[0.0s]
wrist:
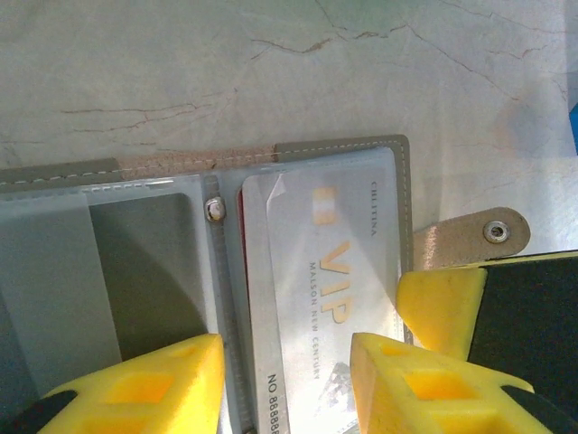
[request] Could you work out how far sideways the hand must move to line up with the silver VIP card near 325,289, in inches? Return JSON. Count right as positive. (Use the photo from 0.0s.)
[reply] {"right_in": 0.5}
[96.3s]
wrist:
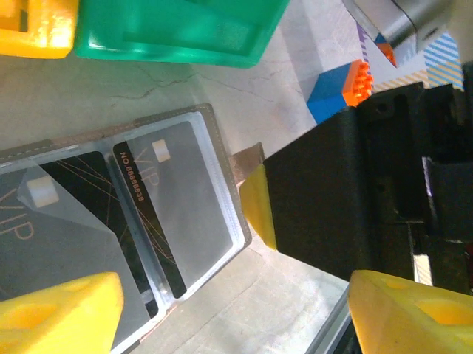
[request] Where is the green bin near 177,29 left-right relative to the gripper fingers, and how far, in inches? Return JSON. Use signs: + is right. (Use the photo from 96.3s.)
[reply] {"right_in": -1.1}
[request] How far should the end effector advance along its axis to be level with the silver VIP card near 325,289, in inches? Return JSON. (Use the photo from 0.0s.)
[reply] {"value_in": 0.9}
